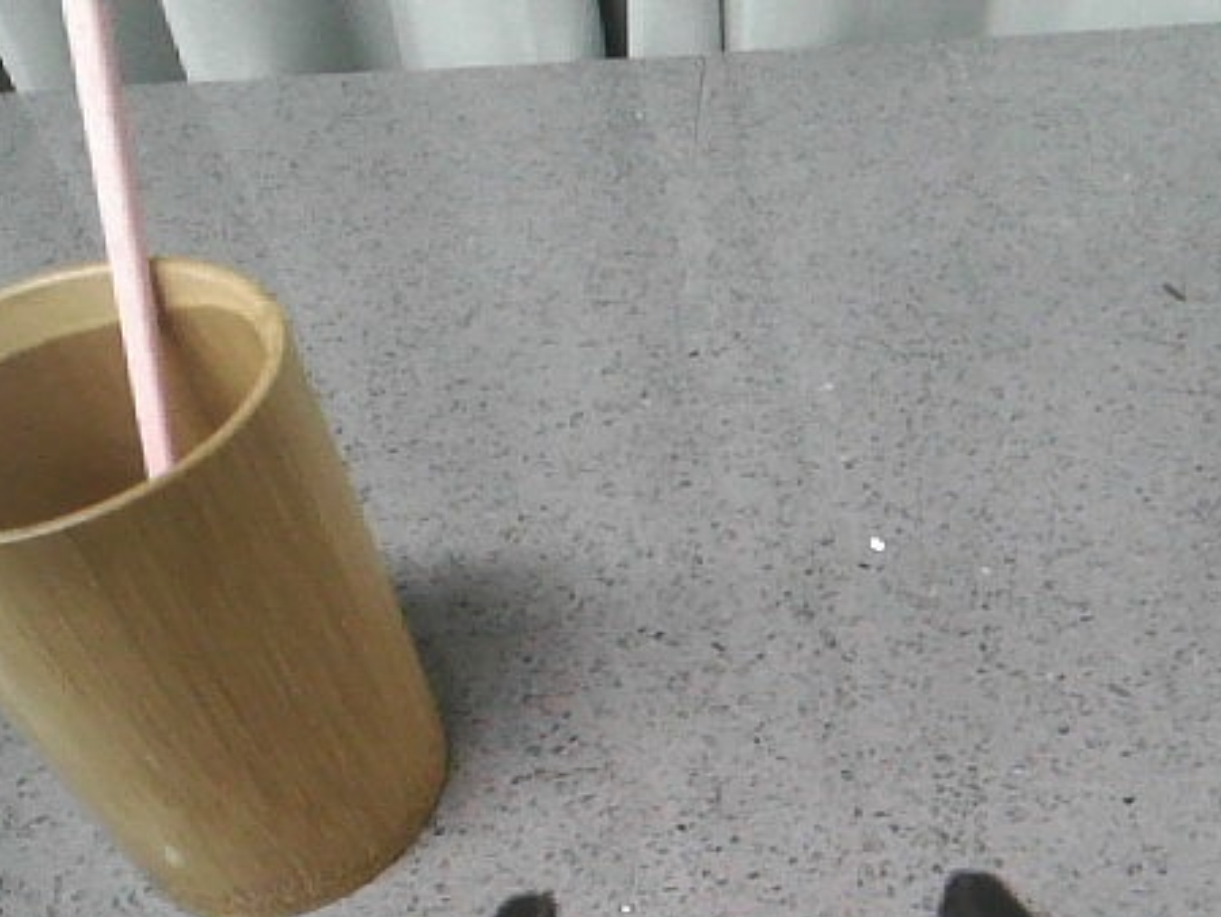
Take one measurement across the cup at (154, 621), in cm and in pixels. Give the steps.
True span: about 14.5 cm
Edges: (20, 282), (271, 916)
Span in the image = sqrt((271 - 20)^2 + (916 - 282)^2) = 682 px
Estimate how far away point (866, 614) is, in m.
0.37
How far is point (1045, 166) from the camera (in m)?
0.51
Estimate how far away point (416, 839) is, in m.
0.33
